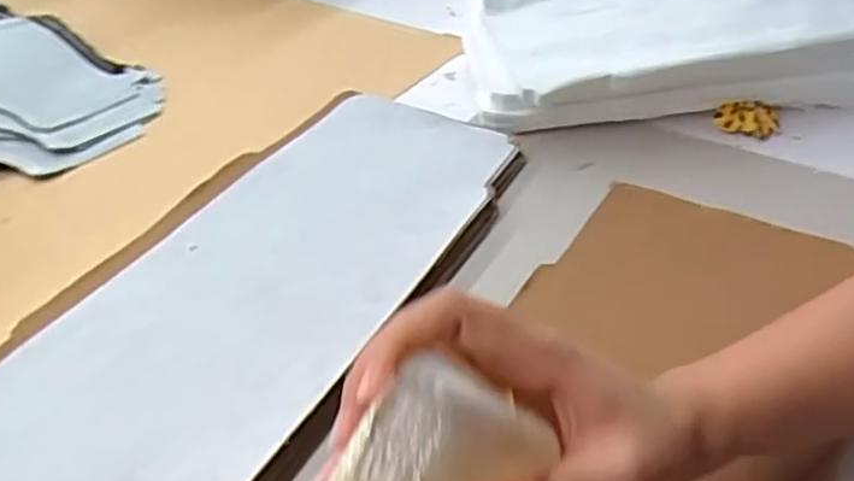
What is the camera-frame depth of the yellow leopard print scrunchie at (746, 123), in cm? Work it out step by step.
Edge pixels: (713, 112), (780, 126)
Physical span parallel to the image plane ≈ 5.7 cm
Span in pixels = √((780 - 713)² + (126 - 112)²) = 68 px
Focal length ≈ 750 px
Distance from the camera = focal length · physical span / span in pixels = 750 · 5.7 / 68 = 62.9 cm
